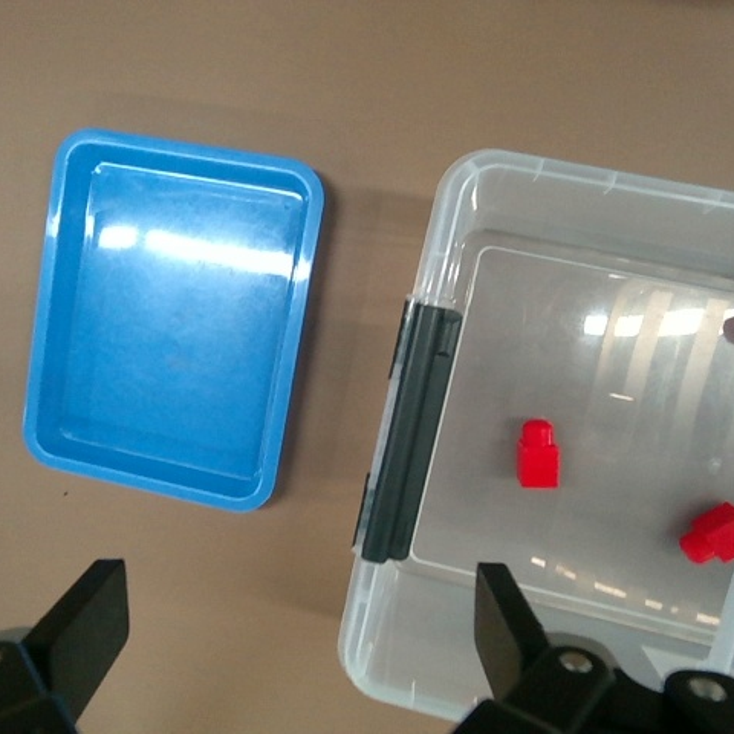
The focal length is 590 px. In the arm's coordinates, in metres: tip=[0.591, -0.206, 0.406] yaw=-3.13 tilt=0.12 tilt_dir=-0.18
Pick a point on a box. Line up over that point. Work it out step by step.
Box: pixel (456, 658)
Going straight down, the gripper lands at: (380, 410)
Error right in the image ≈ 0.063 m
Error up in the image ≈ -0.176 m
Image right, in the arm's axes = (cos(yaw), sin(yaw)) = (cos(-3.13), sin(-3.13)) = (-1.000, -0.012)
Image up, in the arm's axes = (-sin(yaw), cos(yaw)) = (0.012, -1.000)
Move = error right × image right + error up × image up = 0.063 × (-1.000, -0.012) + (-0.176) × (0.012, -1.000) = (-0.065, 0.175) m
Goal = tip + move = (0.591, -0.206) + (-0.065, 0.175) = (0.526, -0.031) m
Length of the move = √((-0.065)² + 0.175²) = 0.187 m
Lined up already (within 0.02 m)? 0.187 ≥ 0.02, so no
